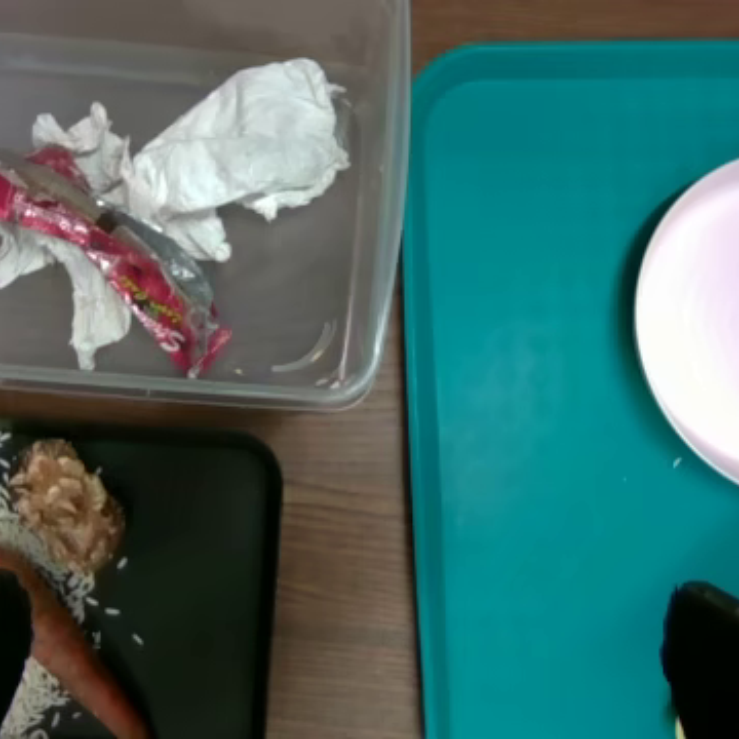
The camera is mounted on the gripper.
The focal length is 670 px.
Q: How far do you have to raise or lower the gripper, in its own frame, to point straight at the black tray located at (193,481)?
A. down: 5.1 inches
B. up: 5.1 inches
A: A
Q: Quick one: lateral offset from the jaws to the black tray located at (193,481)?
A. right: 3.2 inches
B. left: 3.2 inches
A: B
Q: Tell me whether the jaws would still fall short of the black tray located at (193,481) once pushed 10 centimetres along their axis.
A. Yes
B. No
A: A
